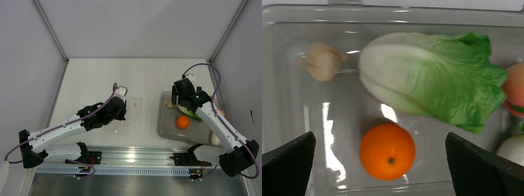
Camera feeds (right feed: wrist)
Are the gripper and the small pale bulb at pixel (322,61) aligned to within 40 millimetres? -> no
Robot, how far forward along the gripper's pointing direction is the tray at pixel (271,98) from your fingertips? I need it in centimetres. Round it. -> 13 centimetres forward.
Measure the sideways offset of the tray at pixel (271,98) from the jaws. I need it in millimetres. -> 151 millimetres to the left to line up with the tray at pixel (271,98).
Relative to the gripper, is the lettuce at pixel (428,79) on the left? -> no
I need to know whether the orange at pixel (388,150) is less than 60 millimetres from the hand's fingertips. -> no
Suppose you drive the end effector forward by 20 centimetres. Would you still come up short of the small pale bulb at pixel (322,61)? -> no
